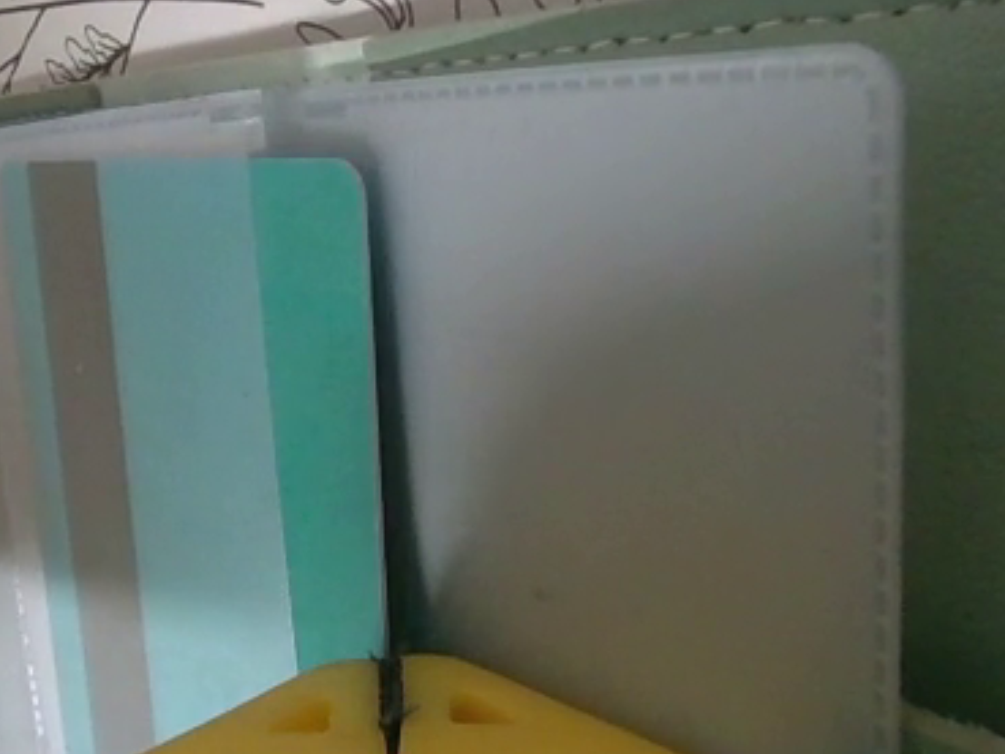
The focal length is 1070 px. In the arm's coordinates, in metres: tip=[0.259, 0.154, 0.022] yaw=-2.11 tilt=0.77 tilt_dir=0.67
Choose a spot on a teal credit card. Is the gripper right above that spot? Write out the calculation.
Teal credit card: pixel (194, 311)
Where the gripper would land: (471, 662)
Error right in the image ≈ -0.019 m
Error up in the image ≈ 0.034 m
Image right, in the arm's axes = (cos(yaw), sin(yaw)) = (cos(-2.11), sin(-2.11)) = (-0.513, -0.858)
Image up, in the arm's axes = (-sin(yaw), cos(yaw)) = (0.858, -0.513)
Move = error right * image right + error up * image up = -0.019 * (-0.513, -0.858) + 0.034 * (0.858, -0.513) = (0.039, -0.001) m
New position = tip + move = (0.259, 0.154) + (0.039, -0.001) = (0.298, 0.153) m
Distance to move = sqrt(0.039^2 + (-0.001)^2) = 0.039 m
Lined up (within 0.02 m)? 0.039 >= 0.02, so no
